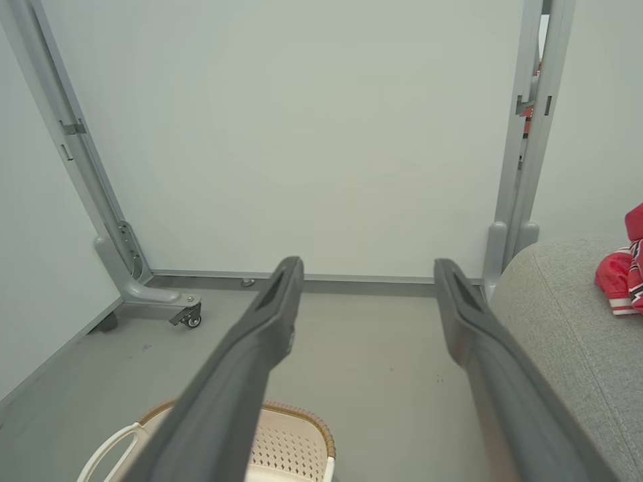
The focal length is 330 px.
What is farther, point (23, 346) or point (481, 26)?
point (23, 346)

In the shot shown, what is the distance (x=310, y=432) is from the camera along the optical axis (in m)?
0.438

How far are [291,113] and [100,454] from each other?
61.7 centimetres

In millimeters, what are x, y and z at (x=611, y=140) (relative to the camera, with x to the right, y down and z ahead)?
(540, -189, 545)

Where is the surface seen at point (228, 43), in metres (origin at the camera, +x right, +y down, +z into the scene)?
(-0.175, -0.374, 0.634)

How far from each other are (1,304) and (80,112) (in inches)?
16.99

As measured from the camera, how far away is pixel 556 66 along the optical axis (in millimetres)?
521

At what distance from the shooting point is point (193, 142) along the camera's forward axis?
2.464 feet

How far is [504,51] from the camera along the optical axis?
0.532 meters

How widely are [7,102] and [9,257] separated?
275mm

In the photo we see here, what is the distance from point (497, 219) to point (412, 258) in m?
0.207

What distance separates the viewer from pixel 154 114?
73.9 centimetres

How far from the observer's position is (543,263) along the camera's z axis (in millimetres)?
386

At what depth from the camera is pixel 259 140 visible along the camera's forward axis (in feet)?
2.345

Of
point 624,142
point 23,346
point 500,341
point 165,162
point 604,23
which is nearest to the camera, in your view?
point 500,341

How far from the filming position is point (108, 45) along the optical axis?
686 millimetres

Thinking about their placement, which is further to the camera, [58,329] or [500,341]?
[58,329]

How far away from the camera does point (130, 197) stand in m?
0.862

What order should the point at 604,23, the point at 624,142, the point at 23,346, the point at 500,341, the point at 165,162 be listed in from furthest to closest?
1. the point at 165,162
2. the point at 23,346
3. the point at 624,142
4. the point at 604,23
5. the point at 500,341

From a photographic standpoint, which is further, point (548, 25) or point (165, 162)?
point (165, 162)

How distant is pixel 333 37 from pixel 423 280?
558 mm

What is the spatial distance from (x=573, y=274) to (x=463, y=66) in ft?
1.361

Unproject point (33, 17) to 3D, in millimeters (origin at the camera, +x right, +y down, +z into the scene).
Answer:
(-563, -438, 659)
